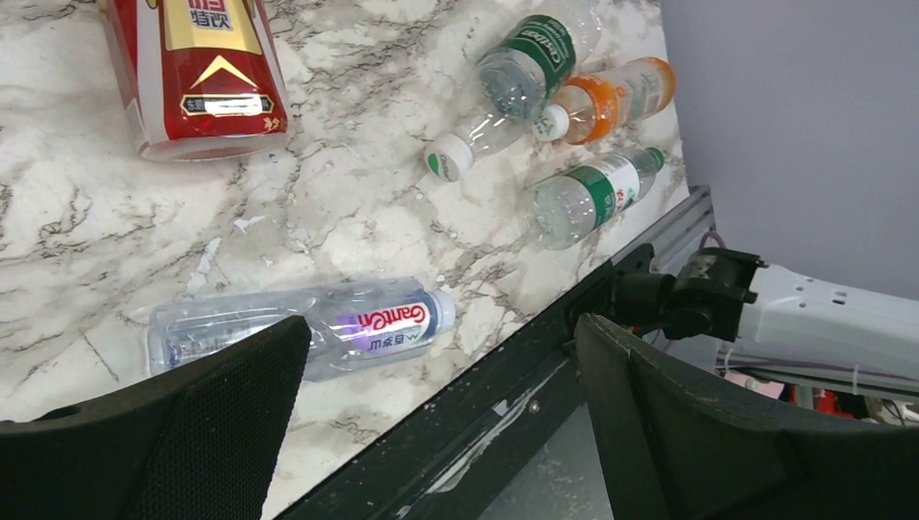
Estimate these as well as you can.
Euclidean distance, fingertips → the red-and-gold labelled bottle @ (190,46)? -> Around 0.163 m
